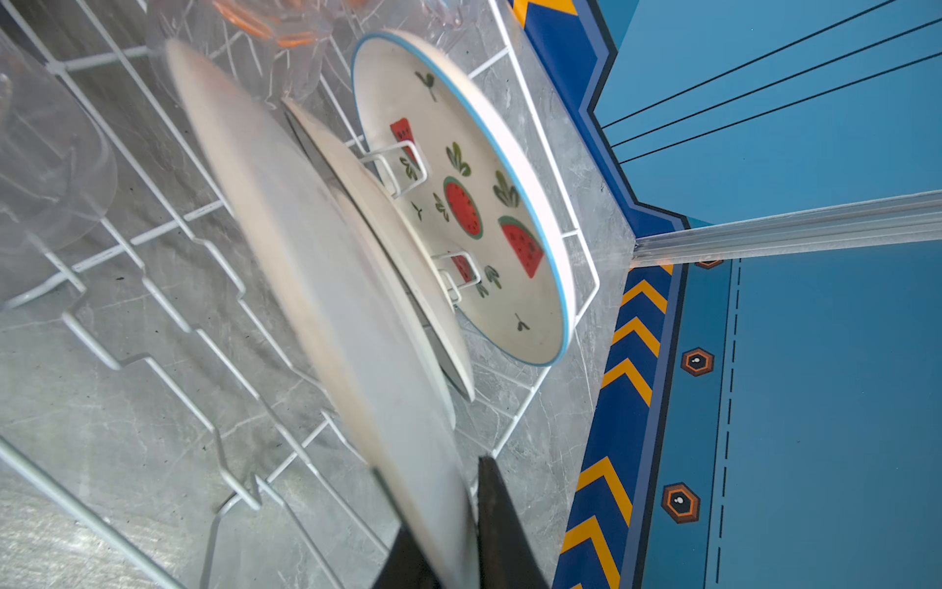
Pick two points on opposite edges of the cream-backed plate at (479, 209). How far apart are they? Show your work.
True size ≈ 16.2 cm
Opposite edges: (370, 34), (565, 349)
Apparent size = √((565 - 370)² + (349 - 34)²) = 370 px
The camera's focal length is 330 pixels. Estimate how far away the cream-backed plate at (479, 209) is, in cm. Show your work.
Depth = focal length · true size / apparent size = 330 · 16.2 / 370 = 14.4 cm
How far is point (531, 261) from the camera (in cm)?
14.7
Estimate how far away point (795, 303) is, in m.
0.483
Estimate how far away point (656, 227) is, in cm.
65.4
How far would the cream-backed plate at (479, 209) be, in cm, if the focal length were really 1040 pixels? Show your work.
Depth = focal length · true size / apparent size = 1040 · 16.2 / 370 = 45.5 cm
